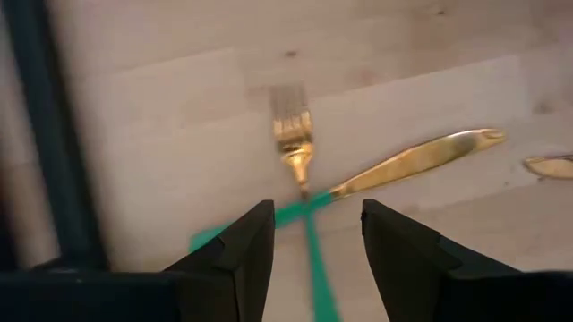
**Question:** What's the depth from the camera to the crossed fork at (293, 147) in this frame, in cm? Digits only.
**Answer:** 19.8

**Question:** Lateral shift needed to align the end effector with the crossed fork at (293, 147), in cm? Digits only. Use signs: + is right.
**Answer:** -0.8

